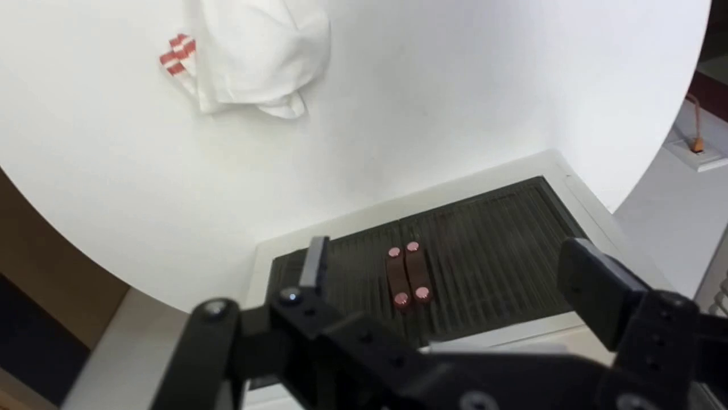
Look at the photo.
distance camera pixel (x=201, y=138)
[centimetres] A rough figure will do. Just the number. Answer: 57
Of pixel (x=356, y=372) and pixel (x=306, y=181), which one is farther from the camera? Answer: pixel (x=306, y=181)
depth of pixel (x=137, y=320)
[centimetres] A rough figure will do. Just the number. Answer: 117
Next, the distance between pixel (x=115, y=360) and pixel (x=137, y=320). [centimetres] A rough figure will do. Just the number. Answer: 12
